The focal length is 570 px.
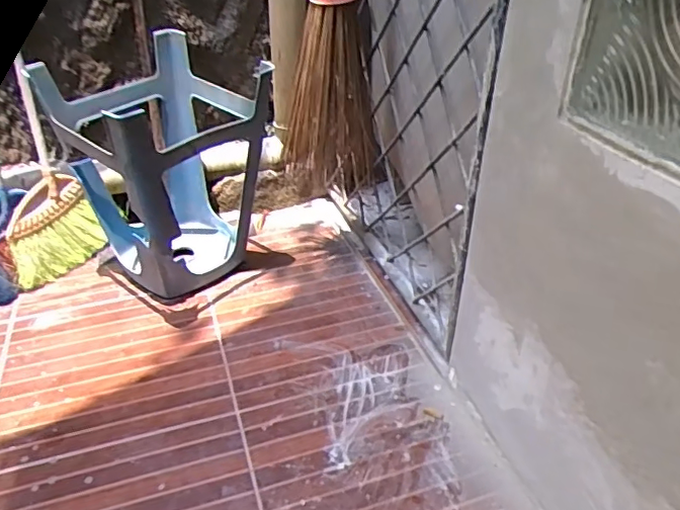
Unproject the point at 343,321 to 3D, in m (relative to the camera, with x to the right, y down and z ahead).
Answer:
(0.007, 0.133, 1.147)

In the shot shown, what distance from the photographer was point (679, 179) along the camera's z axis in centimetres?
50.9

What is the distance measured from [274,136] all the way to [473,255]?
0.72 metres

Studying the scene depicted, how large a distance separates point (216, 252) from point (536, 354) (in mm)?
830

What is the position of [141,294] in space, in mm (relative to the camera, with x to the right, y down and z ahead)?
(-415, 83, 1196)

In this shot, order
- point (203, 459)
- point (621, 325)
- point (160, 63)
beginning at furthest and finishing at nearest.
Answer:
point (160, 63), point (203, 459), point (621, 325)

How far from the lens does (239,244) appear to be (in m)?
1.26

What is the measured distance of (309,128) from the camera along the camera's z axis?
1142mm

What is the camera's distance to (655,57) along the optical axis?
51.6 cm

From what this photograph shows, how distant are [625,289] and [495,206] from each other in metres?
0.23

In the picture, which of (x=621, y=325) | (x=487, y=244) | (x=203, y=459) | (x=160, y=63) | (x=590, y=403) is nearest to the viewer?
(x=621, y=325)

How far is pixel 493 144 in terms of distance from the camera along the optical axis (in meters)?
0.75

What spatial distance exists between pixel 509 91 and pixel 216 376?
2.232ft

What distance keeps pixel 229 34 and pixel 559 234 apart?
3.145ft

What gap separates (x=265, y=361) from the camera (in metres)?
1.07

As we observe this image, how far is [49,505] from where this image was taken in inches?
32.73

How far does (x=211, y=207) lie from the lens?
1364 millimetres

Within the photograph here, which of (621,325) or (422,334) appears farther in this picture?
(422,334)

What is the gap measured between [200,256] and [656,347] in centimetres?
99.1

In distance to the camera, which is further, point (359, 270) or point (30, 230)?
point (359, 270)

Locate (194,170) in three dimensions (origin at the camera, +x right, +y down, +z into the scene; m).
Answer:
(-0.330, -0.192, 1.302)

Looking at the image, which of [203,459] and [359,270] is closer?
[203,459]

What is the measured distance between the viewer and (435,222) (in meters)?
1.02
